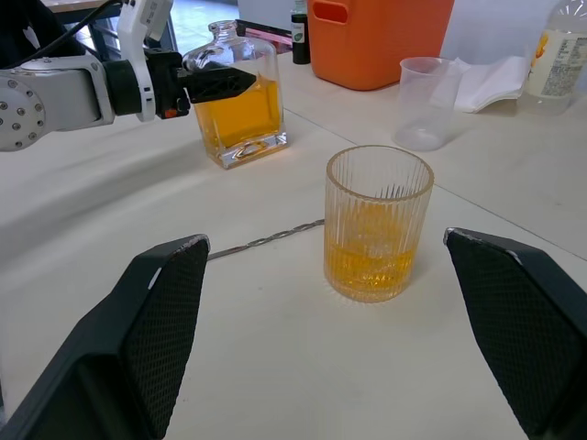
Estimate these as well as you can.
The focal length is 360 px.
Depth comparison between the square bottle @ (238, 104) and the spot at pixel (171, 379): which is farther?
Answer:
The square bottle @ (238, 104), it's more distant.
